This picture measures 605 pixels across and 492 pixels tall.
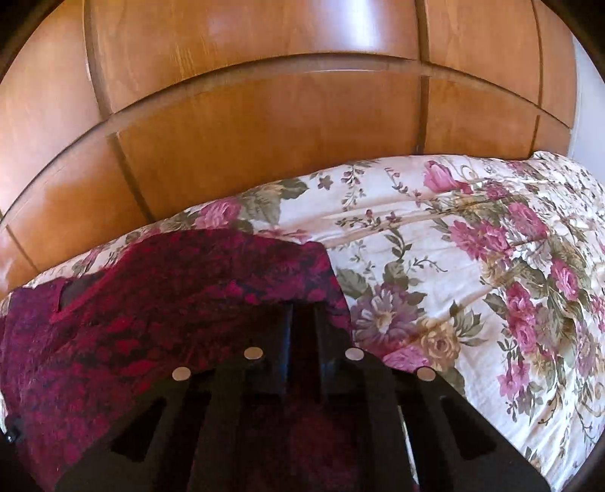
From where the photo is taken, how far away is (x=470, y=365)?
92mm

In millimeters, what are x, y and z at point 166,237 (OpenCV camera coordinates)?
(-107, -14, 161)

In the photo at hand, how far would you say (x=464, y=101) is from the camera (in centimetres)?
22.8

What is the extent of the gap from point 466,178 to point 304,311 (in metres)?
0.264

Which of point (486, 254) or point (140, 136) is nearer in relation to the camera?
point (486, 254)

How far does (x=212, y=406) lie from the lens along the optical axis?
0.049 metres

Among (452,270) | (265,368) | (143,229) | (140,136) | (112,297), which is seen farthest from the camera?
(143,229)

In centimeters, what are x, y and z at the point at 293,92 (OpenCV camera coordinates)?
(-0.9, -17.3, 20.6)

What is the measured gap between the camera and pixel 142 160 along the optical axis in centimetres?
21.1

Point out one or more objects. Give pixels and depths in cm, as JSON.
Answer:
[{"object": "flowered bedspread", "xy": [473, 265], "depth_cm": 13.9}, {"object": "wooden panelled headboard", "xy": [265, 133], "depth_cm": 23.2}]

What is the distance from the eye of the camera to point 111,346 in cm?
8.9

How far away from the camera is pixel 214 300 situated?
11.6 centimetres

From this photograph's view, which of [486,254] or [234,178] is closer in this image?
[486,254]

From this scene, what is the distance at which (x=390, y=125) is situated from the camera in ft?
0.824

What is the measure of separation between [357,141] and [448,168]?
0.401ft

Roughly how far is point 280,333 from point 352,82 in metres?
0.263

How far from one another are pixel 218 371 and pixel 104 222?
327 mm

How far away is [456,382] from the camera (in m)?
0.088
